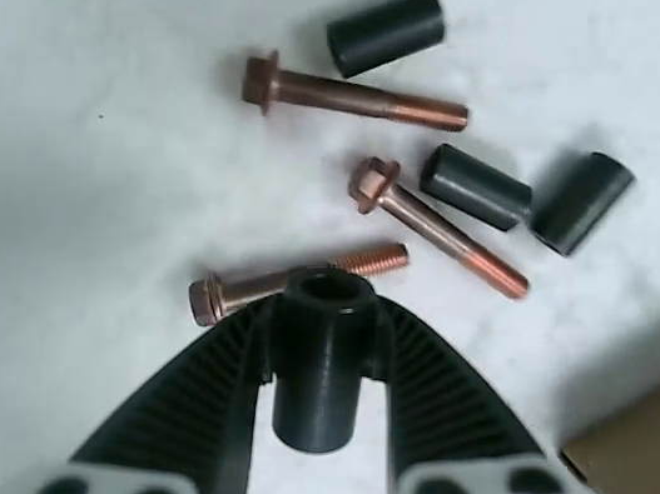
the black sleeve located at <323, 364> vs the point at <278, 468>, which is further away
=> the point at <278, 468>
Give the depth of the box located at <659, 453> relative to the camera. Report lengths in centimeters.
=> 19.0 cm
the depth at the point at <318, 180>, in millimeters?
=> 187 mm
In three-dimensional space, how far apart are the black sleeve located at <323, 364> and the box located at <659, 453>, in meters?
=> 0.138 m
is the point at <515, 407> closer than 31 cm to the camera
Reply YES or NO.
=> YES
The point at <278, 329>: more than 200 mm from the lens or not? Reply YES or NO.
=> NO
